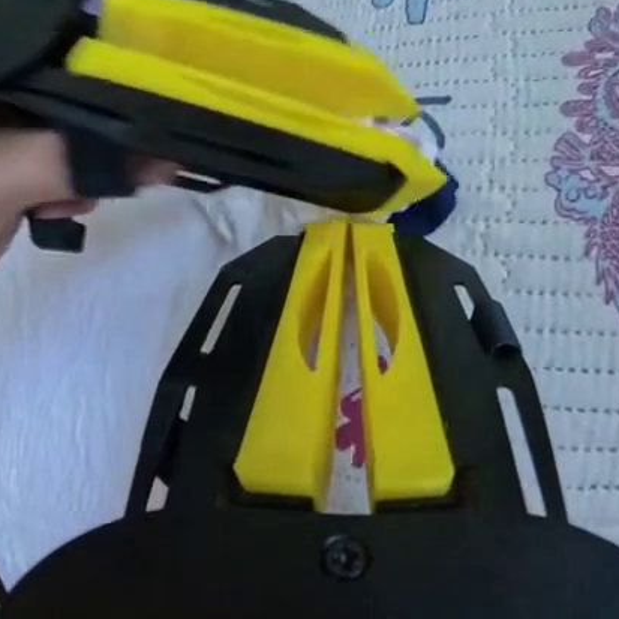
Checking: how far is point [456, 144] from point [561, 322]?
[A] 0.14 m
[B] 0.09 m
Answer:
[B]
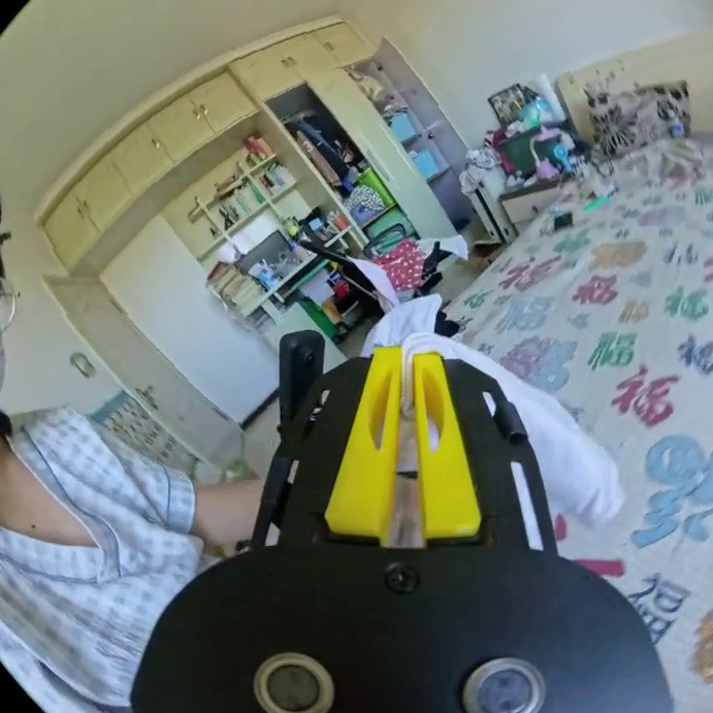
Checking: how far is point [169, 421] from point [529, 114]?
[A] 3.37 m
[B] 5.12 m
[C] 1.46 m
[D] 2.22 m
Answer:
[A]
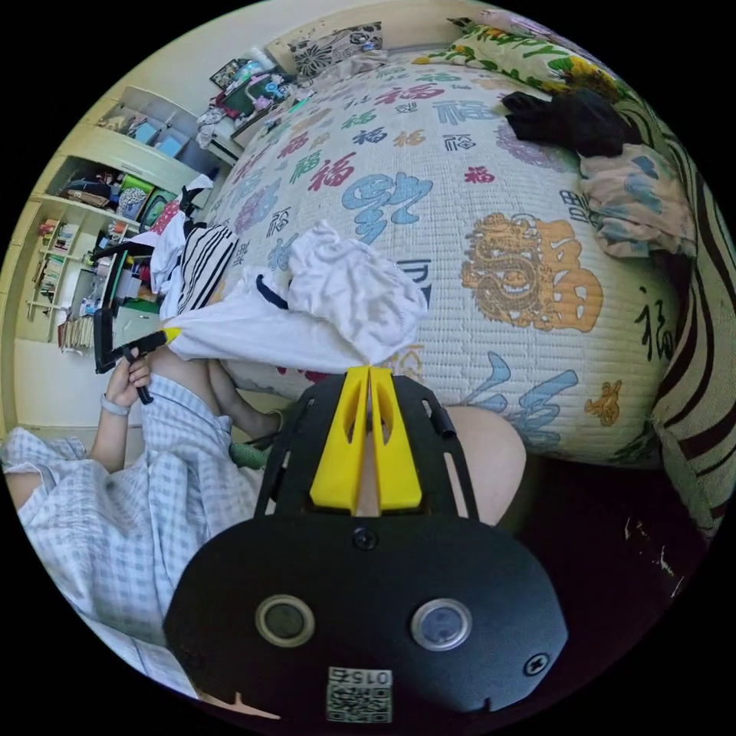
Checking: how far is point [265, 269] from point [224, 425]?
[A] 0.52 m
[B] 0.35 m
Answer:
[B]
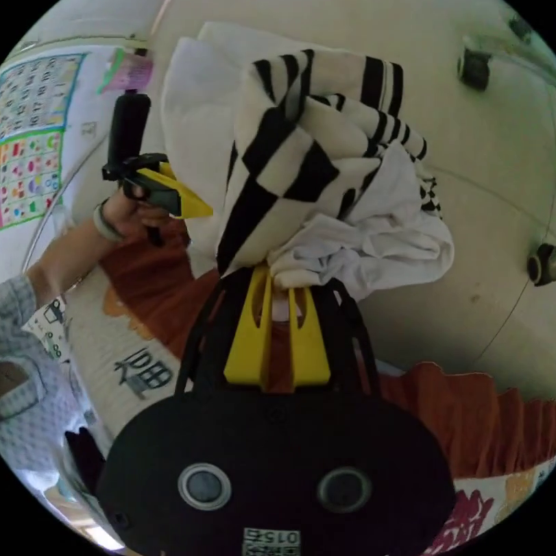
Checking: how far is point [225, 400] from point [329, 404]?
[A] 0.11 m
[B] 0.03 m
[C] 0.07 m
[D] 0.05 m
Answer:
[B]
